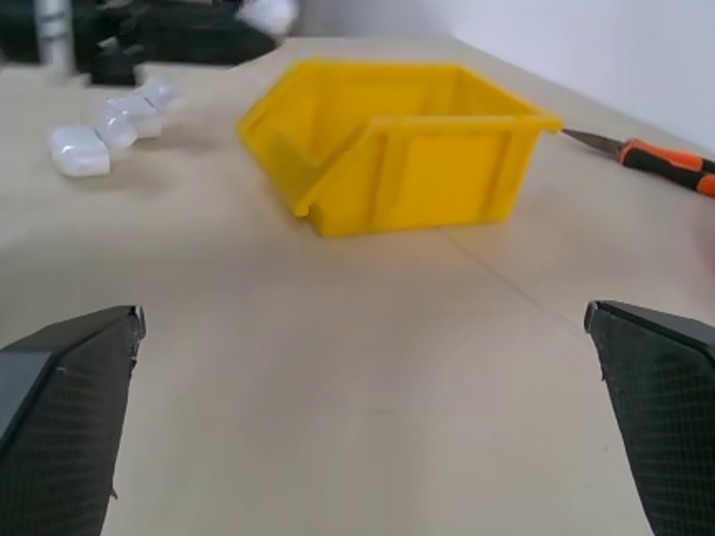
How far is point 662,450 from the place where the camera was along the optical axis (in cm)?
8.1

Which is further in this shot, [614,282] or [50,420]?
[614,282]

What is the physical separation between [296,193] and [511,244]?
0.517 ft

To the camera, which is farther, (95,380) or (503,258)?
(503,258)

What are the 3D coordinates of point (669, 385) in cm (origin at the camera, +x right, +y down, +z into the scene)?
(3.8, 1.4, 8.0)

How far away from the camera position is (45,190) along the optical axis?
16.07 inches

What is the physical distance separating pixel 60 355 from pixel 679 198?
1.957 ft

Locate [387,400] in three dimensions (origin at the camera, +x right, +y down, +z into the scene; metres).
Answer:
(0.013, 0.060, 0.293)

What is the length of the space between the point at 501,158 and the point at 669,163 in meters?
0.26

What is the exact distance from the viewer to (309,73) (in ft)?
1.51

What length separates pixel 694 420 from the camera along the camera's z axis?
0.245ft

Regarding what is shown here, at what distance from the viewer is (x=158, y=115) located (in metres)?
0.49

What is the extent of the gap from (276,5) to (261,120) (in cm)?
12.2

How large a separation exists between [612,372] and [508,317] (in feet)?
0.92

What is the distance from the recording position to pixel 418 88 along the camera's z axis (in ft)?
1.68

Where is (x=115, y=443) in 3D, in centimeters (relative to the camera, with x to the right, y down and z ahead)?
(-3.3, 2.4, 8.7)

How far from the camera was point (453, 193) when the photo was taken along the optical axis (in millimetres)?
433

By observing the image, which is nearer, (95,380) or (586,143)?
(95,380)

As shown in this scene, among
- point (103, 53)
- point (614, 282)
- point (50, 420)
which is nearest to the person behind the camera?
point (50, 420)

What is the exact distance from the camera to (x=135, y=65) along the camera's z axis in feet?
1.09

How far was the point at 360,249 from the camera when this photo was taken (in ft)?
1.33

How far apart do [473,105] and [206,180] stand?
8.31 inches

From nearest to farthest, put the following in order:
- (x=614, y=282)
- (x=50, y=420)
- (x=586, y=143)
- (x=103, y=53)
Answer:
(x=50, y=420) < (x=103, y=53) < (x=614, y=282) < (x=586, y=143)
